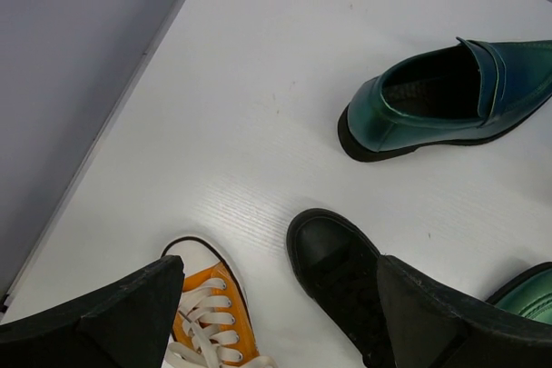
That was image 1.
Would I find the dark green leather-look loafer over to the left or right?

right

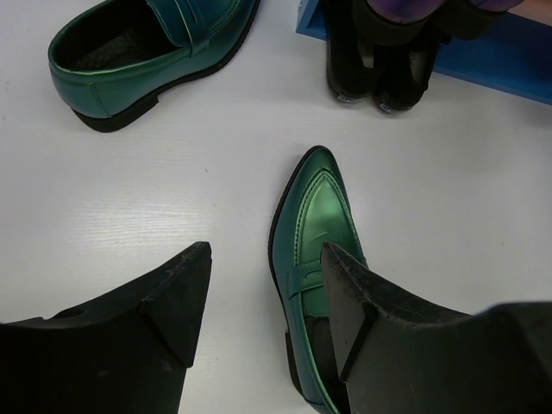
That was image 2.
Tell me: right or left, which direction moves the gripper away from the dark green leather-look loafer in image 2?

right

